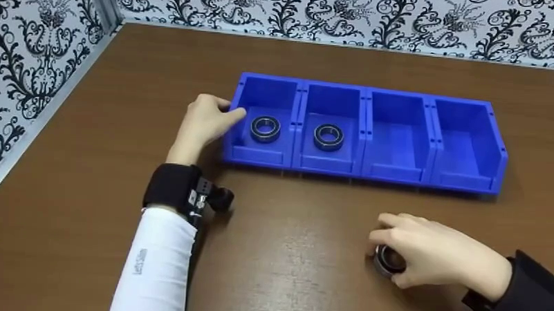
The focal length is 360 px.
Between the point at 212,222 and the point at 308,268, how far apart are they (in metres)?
0.15

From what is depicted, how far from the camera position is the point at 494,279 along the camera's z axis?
13.65 inches

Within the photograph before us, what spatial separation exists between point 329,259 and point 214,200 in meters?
0.17

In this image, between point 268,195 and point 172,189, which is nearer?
point 172,189

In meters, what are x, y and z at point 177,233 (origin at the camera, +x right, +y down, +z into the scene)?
(-0.113, 0.089, 0.436)

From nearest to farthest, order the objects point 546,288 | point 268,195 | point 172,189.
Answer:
1. point 546,288
2. point 172,189
3. point 268,195

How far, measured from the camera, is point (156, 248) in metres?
0.42

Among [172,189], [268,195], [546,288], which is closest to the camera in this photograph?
[546,288]

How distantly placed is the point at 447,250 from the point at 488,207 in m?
0.21

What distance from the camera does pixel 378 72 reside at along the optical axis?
31.55 inches

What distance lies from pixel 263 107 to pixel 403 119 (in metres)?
0.25

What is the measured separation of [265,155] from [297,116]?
78mm

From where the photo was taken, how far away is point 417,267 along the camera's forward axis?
0.40 meters

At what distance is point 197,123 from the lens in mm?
503

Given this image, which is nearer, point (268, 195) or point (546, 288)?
point (546, 288)

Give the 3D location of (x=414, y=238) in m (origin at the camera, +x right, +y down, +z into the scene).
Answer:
(0.153, 0.092, 0.395)

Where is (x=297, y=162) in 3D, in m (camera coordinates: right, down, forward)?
(0.032, 0.010, 0.556)

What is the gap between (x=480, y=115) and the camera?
594mm

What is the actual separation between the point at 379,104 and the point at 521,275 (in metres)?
0.34

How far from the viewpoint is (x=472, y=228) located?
19.51 inches

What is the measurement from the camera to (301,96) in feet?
1.92

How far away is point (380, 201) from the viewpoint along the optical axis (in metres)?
0.55
